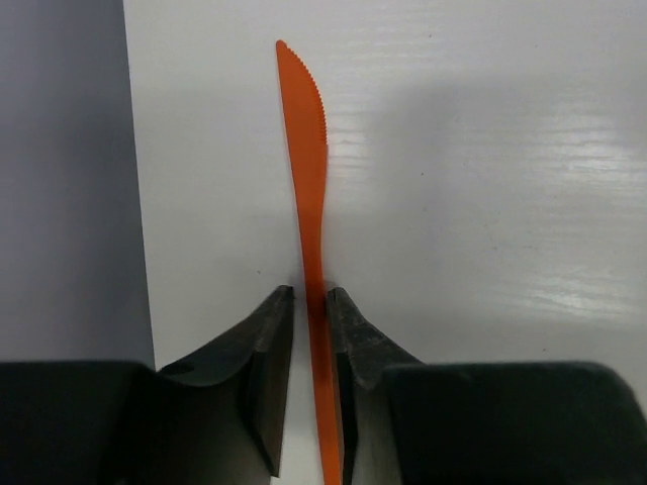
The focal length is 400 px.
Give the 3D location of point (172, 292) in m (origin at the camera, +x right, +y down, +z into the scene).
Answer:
(-0.064, 0.018, 0.163)

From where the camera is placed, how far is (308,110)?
0.135 meters

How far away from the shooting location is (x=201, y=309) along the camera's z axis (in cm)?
16.3

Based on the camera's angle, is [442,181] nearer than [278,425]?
No

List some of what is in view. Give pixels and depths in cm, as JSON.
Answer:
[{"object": "table", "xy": [485, 202], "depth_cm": 13.3}, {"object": "orange knife", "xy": [304, 152], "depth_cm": 13.9}]

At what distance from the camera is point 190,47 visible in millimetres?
138

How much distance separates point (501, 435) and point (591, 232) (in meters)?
0.125

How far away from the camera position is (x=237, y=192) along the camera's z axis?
5.80 inches

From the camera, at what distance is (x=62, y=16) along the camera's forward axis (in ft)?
0.479

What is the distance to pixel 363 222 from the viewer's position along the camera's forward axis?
0.142 metres

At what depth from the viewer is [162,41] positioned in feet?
0.455

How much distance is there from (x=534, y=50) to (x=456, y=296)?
0.272 feet

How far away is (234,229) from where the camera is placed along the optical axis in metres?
0.151

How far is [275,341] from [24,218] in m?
0.114

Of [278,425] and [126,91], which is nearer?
[278,425]

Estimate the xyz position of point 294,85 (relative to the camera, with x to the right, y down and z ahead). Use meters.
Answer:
(-0.011, -0.055, 0.134)

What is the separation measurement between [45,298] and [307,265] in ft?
0.346

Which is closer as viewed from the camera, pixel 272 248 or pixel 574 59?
pixel 574 59
